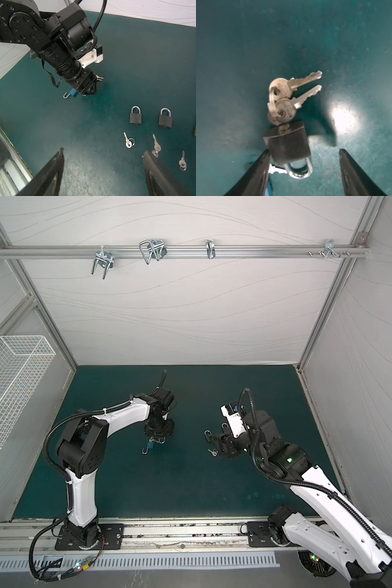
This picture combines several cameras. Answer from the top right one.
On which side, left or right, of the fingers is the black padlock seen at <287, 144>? Left, no doubt.
